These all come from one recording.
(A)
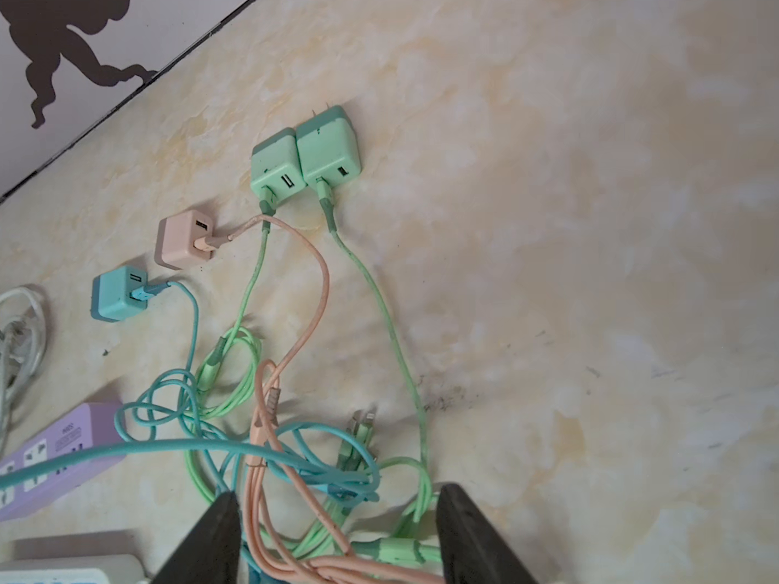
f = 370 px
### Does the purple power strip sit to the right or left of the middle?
Left.

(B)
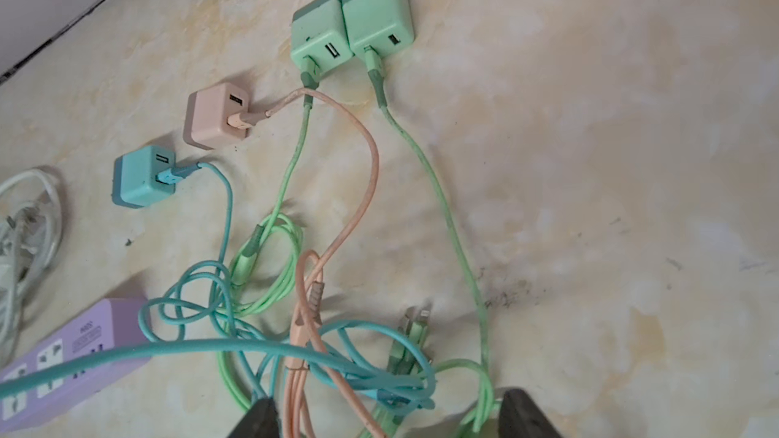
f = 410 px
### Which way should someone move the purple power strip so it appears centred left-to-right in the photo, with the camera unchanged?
Right.

